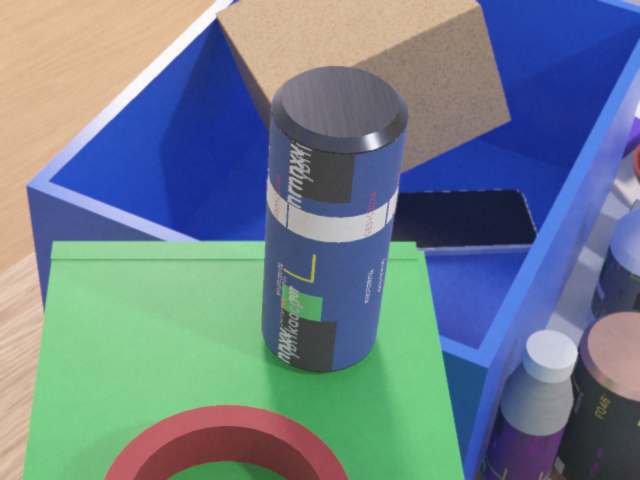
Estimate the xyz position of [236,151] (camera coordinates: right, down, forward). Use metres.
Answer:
(-0.070, -0.074, 1.005)

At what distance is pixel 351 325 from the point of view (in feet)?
1.69

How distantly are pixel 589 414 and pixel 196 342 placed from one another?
31.2cm

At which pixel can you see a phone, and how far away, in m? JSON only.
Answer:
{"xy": [464, 222], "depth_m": 0.968}

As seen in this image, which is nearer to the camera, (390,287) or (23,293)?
(390,287)

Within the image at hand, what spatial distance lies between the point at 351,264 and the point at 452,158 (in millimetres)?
567

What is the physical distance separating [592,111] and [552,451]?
1.135 feet

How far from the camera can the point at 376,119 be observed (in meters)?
0.45

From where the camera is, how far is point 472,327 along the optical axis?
897 millimetres

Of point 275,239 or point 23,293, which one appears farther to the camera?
point 23,293

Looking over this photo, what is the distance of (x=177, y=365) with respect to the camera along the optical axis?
1.752 feet

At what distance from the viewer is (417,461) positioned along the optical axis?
0.51m

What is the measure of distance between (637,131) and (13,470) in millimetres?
602

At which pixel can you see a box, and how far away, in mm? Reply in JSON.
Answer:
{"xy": [385, 45], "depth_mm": 774}

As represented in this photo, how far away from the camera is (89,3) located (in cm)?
230.3

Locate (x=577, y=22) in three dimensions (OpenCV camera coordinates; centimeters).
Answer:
(20.2, -17.1, 94.4)

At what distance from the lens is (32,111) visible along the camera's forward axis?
6.743ft

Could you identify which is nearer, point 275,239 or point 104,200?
point 275,239

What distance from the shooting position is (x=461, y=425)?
68.9 centimetres
